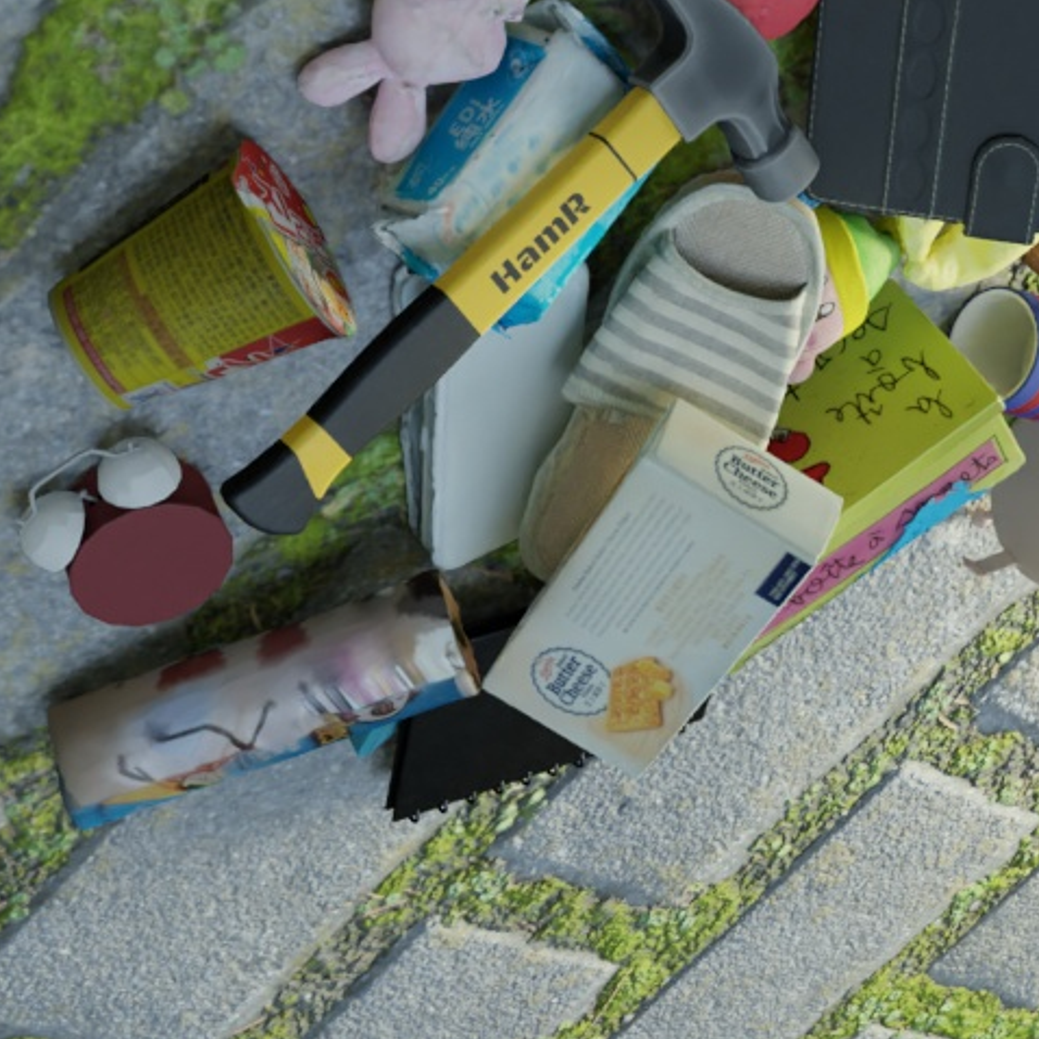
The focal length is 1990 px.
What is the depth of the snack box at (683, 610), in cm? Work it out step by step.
Opposite edges: (764, 447), (563, 739)
Actual span ~ 18.7 cm
Apparent span = sqrt((764 - 563)**2 + (739 - 447)**2) = 354 px
Distance from the camera = focal length * actual span / apparent span = 1990 * 18.7 / 354 = 105.1 cm
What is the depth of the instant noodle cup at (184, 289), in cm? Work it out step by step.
Opposite edges: (76, 359), (319, 226)
Actual span ~ 12.7 cm
Apparent span = sqrt((319 - 76)**2 + (359 - 226)**2) = 277 px
Distance from the camera = focal length * actual span / apparent span = 1990 * 12.7 / 277 = 91.2 cm
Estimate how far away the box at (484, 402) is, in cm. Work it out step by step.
Opposite edges: (581, 268), (451, 571)
Actual span ~ 17.6 cm
Apparent span = sqrt((581 - 451)**2 + (571 - 268)**2) = 330 px
Distance from the camera = focal length * actual span / apparent span = 1990 * 17.6 / 330 = 106.1 cm
